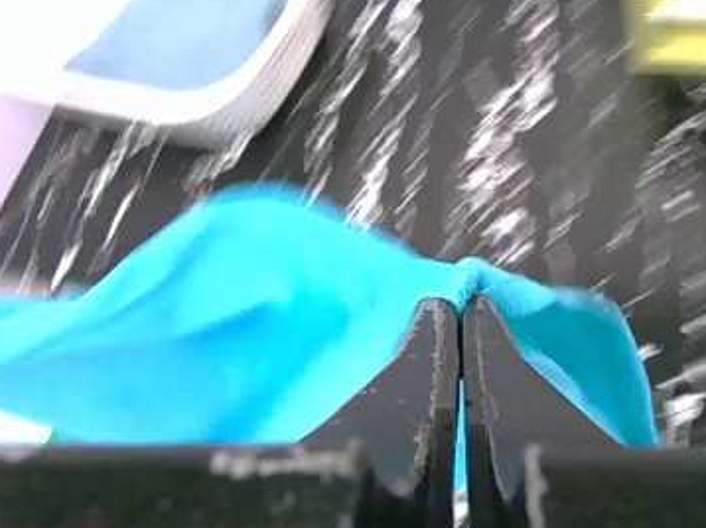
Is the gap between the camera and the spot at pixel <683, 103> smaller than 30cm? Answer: nope
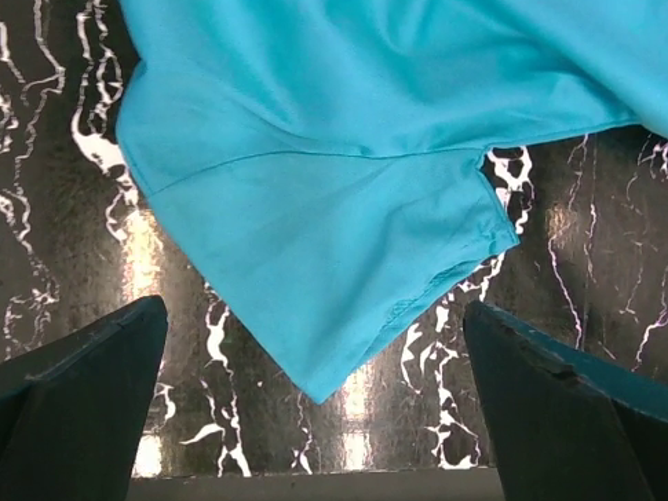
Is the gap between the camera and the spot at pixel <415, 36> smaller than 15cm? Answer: nope
